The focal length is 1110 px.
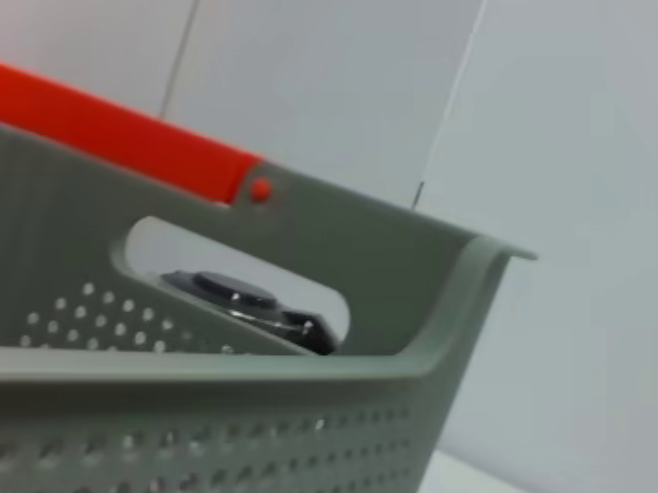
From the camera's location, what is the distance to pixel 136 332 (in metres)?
0.446

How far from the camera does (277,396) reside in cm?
23.0

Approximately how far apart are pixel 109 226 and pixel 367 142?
426 millimetres

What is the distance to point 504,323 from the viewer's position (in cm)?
90.8

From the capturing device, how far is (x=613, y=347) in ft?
2.827

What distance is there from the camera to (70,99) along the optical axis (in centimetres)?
46.3

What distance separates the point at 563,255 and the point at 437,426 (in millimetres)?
575

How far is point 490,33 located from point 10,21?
1.655ft

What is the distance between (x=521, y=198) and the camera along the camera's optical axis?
0.912 metres

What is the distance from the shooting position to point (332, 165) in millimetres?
820

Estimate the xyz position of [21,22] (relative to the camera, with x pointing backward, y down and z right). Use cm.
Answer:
(-53.4, -10.4, -14.4)

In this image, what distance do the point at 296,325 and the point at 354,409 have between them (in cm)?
30.1

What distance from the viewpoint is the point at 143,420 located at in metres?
0.200

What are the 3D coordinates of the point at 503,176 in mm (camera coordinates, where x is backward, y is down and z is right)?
(-922, -57, 143)

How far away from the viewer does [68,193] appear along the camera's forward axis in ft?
1.511

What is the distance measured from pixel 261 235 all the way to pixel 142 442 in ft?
0.746

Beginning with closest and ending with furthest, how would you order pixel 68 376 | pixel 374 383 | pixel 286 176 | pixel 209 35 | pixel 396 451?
pixel 68 376 < pixel 374 383 < pixel 396 451 < pixel 286 176 < pixel 209 35

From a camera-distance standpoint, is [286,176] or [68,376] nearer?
[68,376]

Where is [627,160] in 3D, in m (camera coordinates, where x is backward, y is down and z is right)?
(-0.873, -0.067, 0.232)

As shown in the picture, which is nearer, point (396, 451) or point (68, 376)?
point (68, 376)

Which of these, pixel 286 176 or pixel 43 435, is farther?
pixel 286 176

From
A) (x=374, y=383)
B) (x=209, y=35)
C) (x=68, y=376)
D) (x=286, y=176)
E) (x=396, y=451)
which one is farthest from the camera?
(x=209, y=35)

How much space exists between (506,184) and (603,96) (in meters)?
0.102
